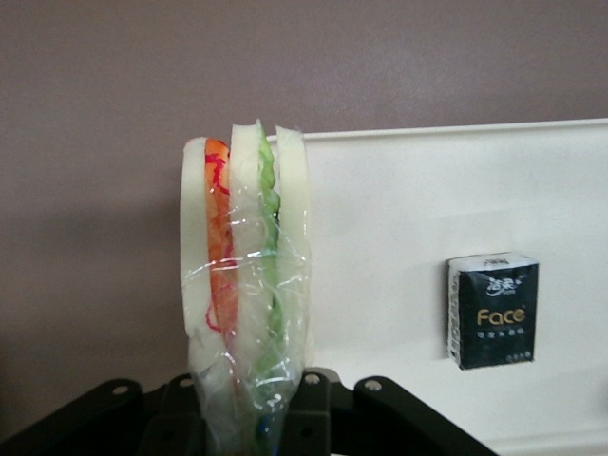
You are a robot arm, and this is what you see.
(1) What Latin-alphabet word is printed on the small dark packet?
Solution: The word "Face" is printed on it in gold-coloured letters.
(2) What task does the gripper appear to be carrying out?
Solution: Handling a wrapped sandwich
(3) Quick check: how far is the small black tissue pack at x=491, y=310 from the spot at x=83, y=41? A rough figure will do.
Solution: Close to 31 cm.
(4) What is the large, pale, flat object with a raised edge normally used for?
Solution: Holding or carrying items
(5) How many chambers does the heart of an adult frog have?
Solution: The heart of an adult frog has three chambers.
